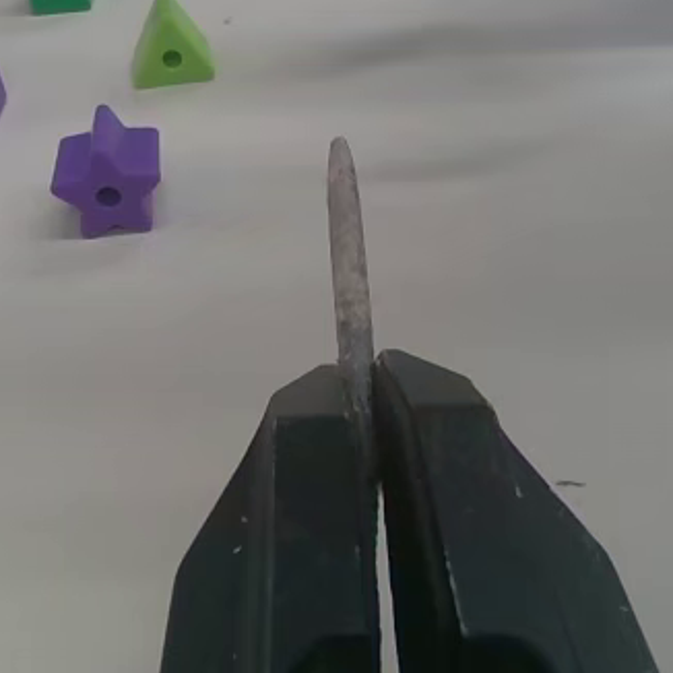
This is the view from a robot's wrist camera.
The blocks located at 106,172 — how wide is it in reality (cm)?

roughly 3.2 centimeters

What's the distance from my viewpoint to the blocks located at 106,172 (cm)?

roughly 24.5 centimeters

